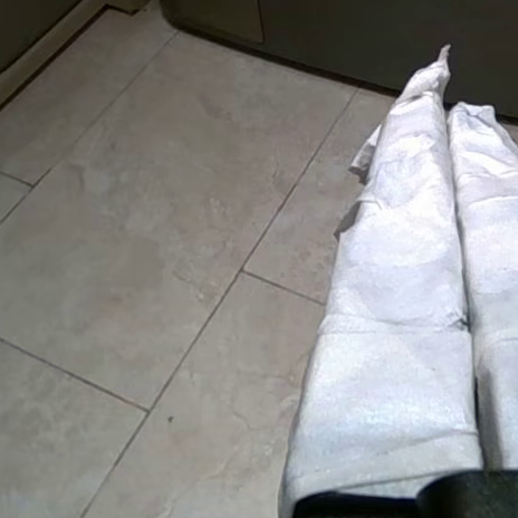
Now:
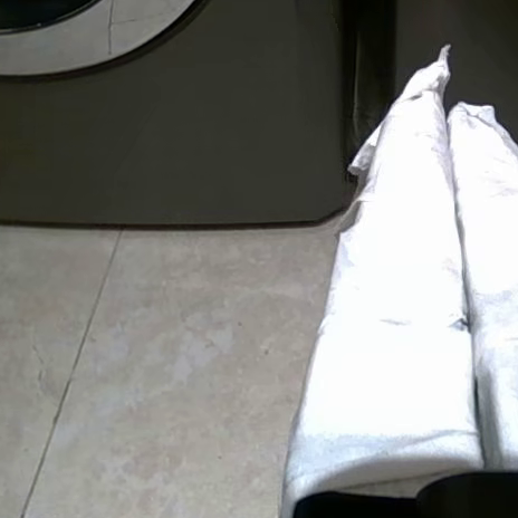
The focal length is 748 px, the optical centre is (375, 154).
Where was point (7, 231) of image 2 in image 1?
[270, 64]
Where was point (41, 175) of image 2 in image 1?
[316, 18]
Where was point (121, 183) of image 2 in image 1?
[375, 41]
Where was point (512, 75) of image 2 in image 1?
out of view
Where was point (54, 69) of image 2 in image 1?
out of view
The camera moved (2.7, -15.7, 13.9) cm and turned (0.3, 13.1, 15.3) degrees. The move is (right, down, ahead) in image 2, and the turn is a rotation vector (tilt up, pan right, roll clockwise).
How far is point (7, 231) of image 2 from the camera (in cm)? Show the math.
Same point in image 1: (270, 64)
Lens distortion: small
With the camera's turn undone = (270, 64) rotated by (-0.3, -13.1, -15.3) degrees = (67, 119)
Parallax in y = 119 − 231 = -112 px
Pixels from centre = 119 − 154 = -35 px
Depth = (focal length × move down − pixels from centre × move ahead) ÷ parallax = (748 × (-15.7) − (-35) × 13.9) ÷ (-112) = (-11743.6 − (-486.5)) ÷ (-112) = -11257.1 ÷ (-112) = 100.5 cm
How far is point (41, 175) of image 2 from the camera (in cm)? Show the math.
Same point in image 1: (316, 18)
Lens distortion: small
With the camera's turn undone = (316, 18) rotated by (-0.3, -13.1, -15.3) degrees = (104, 60)
Parallax in y = 60 − 175 = -115 px
Pixels from centre = 60 − 154 = -94 px
Depth = (focal length × move down − pixels from centre × move ahead) ÷ parallax = (748 × (-15.7) − (-94) × 13.9) ÷ (-115) = (-11743.6 − (-1306.6)) ÷ (-115) = -10437 ÷ (-115) = 90.8 cm
